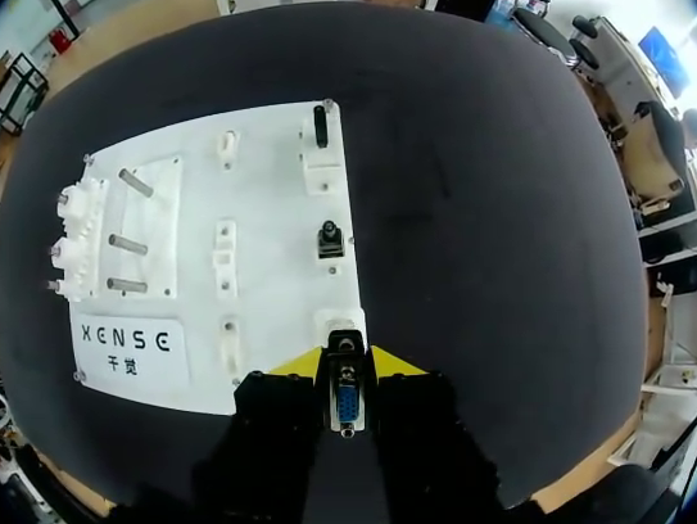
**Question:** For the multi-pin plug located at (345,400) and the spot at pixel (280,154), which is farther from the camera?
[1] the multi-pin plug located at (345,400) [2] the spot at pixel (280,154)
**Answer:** [2] the spot at pixel (280,154)

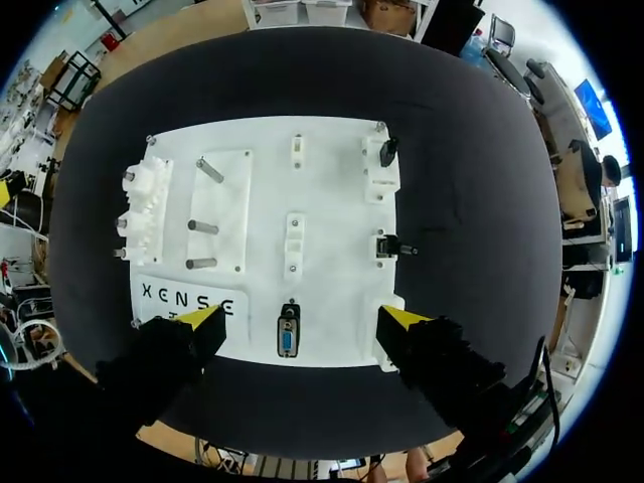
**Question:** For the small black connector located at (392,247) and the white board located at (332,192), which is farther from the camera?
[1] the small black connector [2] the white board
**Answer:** [2] the white board

